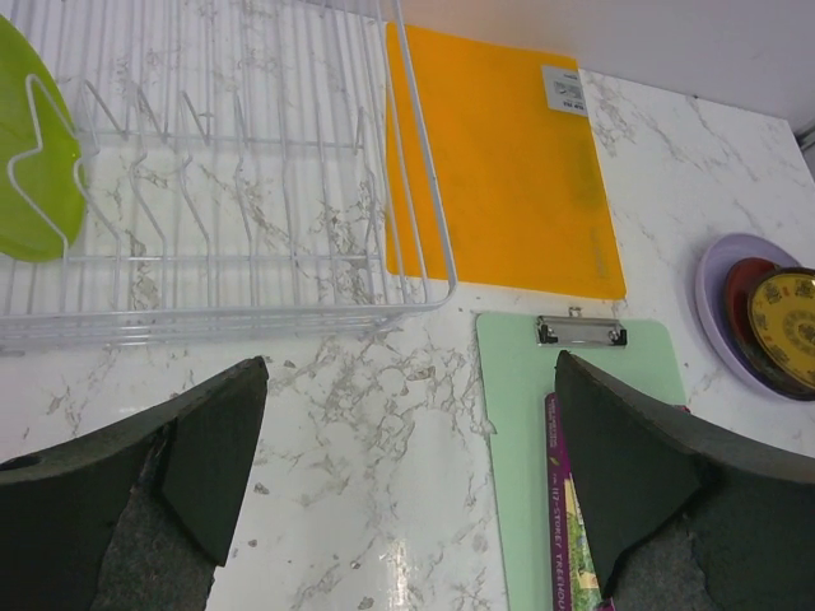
> OK, so which way does the dish rack at pixel (227,117) need to be slid to line up with the gripper, left or right in this view?
right
> In image coordinates, must the clipboard at pixel (518,346) move up or down to reach the dish rack at pixel (227,117)?
up
> Which way — right or left — should the gripper move to line up with the green plate at pixel (43,175)?
left
> To get to the green plate at pixel (43,175) in this view, which way must the clipboard at pixel (518,346) slide, left or right?
left
> If someone slid the green plate at pixel (43,175) over to the clipboard at pixel (518,346), would it travel up or down in the frame?
down
> Is it true that advancing the gripper 100 millimetres would make its fingertips overshoot the clipboard at pixel (518,346)?
No.
